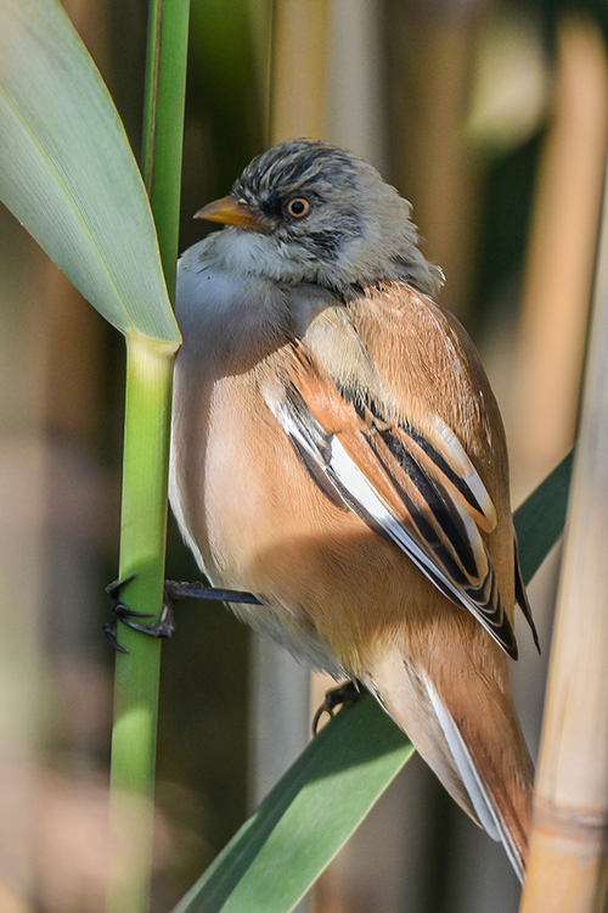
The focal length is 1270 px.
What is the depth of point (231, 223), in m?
0.205
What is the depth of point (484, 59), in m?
0.227
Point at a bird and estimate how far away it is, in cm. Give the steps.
Position in the image: (352, 463)
Opposite edges: (254, 158), (522, 877)
Size in the image = sqrt((522 - 254)^2 + (877 - 158)^2) = 767 px
Real size ≈ 11.5 cm
Depth = focal length * real size / size in the image = 1270 * 11.5 / 767 = 19.0 cm
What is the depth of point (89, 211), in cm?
14.1
